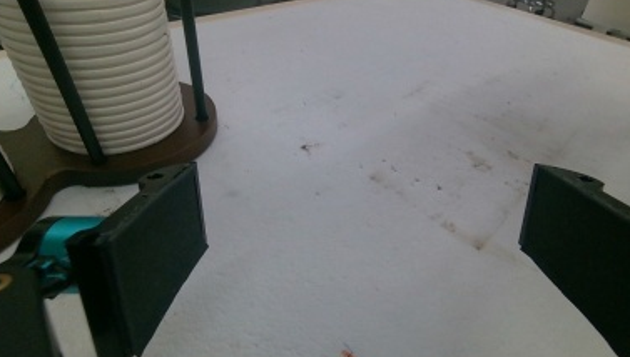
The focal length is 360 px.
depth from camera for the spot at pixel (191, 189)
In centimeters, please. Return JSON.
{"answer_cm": 10}

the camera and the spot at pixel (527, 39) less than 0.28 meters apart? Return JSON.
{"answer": false}

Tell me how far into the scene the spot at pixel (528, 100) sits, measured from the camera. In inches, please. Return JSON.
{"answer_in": 12}

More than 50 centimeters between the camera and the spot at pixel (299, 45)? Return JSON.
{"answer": false}

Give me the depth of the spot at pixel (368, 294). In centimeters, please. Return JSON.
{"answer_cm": 16}

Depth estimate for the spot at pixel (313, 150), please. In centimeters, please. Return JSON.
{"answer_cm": 24}

